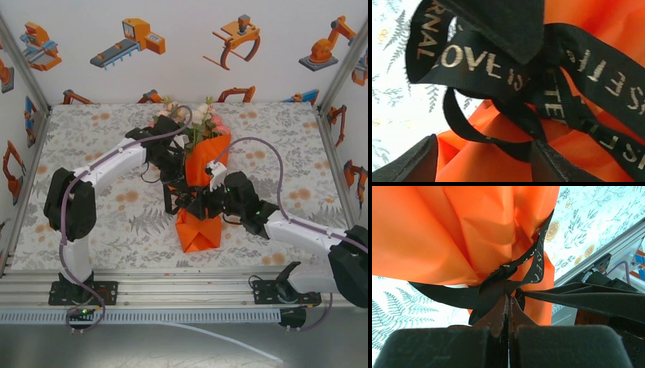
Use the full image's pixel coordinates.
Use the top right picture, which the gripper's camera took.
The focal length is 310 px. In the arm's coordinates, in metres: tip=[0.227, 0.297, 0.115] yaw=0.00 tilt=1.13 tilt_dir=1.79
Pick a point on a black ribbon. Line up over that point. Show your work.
Black ribbon: at (610, 87)
Where the gripper would land: (493, 147)
Offset right in the picture: about 0.059 m
Offset up in the picture: about 0.024 m
Picture right, in the arm's axes = (cos(yaw), sin(yaw)) = (cos(0.00), sin(0.00)) = (1.000, 0.000)
Picture up, in the arm's axes = (-sin(yaw), cos(yaw)) = (0.000, 1.000)
Move = offset right * picture right + offset up * picture up = 0.059 * (1.000, 0.000) + 0.024 * (0.000, 1.000) = (0.059, 0.024) m
New position = tip + move = (0.227, 0.297) + (0.059, 0.024) = (0.286, 0.321) m
Length of the move = sqrt(0.059^2 + 0.024^2) = 0.064 m
Lined up before the move (within 0.02 m)? 0.064 >= 0.02, so no
